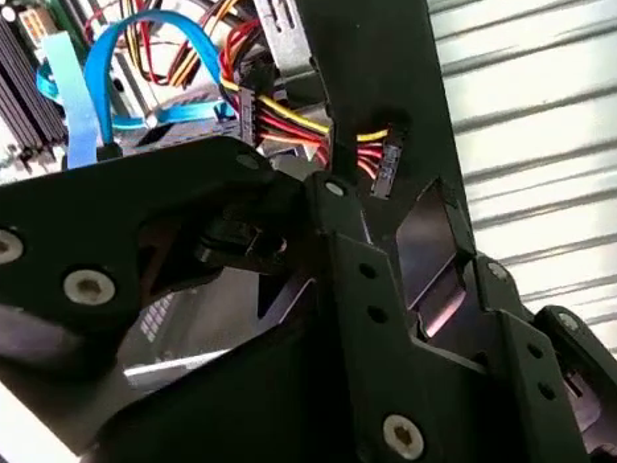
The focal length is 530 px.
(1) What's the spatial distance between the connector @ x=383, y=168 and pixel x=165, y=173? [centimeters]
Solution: That's roughly 7.8 cm.
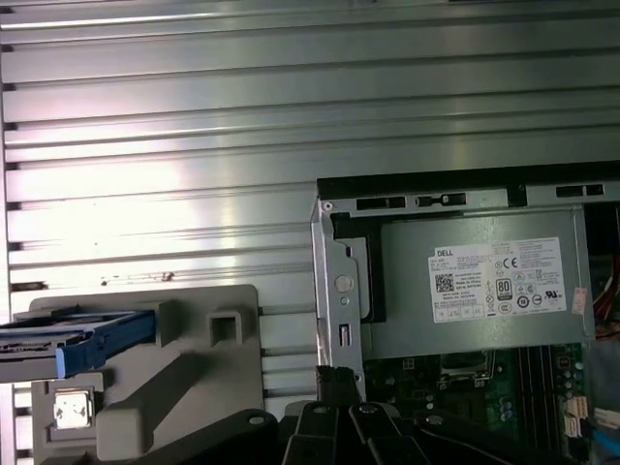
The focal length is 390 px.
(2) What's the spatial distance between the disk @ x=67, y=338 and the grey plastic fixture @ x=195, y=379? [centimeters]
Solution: That's roughly 16.0 cm.
